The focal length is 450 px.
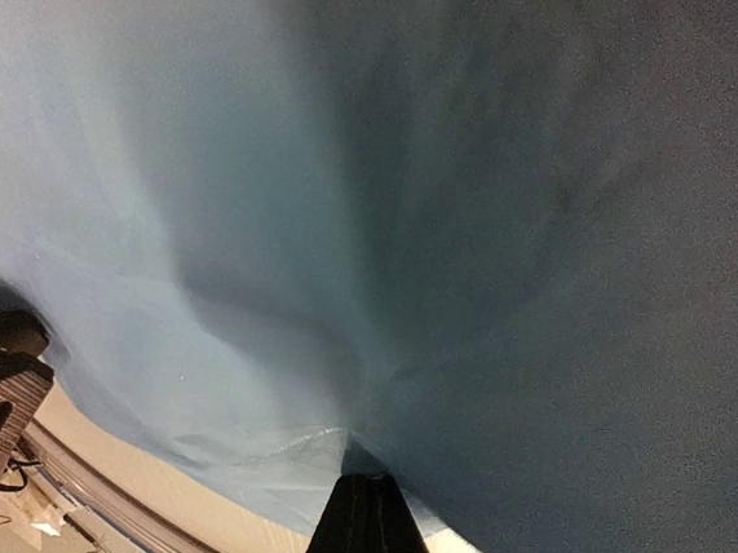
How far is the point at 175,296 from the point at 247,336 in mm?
19

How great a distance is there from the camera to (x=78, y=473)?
0.26 meters

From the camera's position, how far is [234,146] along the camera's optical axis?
0.213 ft

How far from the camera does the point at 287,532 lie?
0.14m

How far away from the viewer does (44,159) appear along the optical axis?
0.09m

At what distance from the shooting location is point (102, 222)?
8.8 cm

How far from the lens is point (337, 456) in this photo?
9.3 centimetres

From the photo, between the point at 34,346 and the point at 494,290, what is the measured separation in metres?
0.14

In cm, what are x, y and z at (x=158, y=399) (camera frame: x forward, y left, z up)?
(11.8, 6.2, -3.7)

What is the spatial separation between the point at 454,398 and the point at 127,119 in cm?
7.7

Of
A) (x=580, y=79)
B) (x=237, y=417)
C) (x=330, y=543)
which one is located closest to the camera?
(x=580, y=79)

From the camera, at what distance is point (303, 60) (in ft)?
0.18

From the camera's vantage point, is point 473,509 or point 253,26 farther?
point 473,509

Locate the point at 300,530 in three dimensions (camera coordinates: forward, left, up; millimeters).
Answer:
(128, 22, -83)

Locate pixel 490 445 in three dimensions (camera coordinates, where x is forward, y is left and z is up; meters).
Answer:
(0.074, -0.022, -0.030)

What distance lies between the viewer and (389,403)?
0.258 ft

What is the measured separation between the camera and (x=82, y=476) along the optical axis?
0.26 meters

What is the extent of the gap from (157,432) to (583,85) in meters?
0.15

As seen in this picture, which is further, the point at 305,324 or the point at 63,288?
the point at 63,288

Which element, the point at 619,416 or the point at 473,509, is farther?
the point at 473,509

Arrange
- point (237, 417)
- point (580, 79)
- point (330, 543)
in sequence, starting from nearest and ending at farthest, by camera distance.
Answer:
point (580, 79) < point (330, 543) < point (237, 417)

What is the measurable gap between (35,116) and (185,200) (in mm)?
52

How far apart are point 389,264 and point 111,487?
11.17 inches
